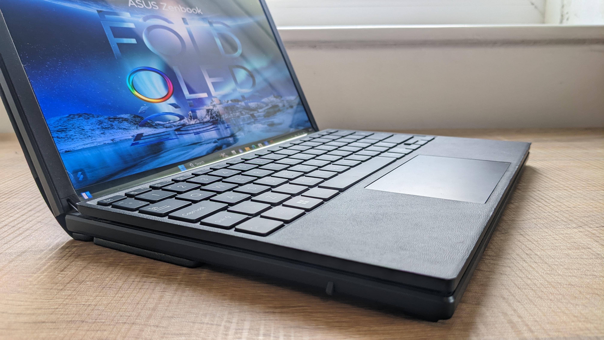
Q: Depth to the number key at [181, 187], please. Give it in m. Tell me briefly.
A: Along the camera's viewing axis, the number key at [181, 187] is 0.266 m out.
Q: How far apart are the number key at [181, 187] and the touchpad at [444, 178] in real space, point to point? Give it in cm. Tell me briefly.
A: Going straight from the number key at [181, 187] to the touchpad at [444, 178] covers 14.2 cm.
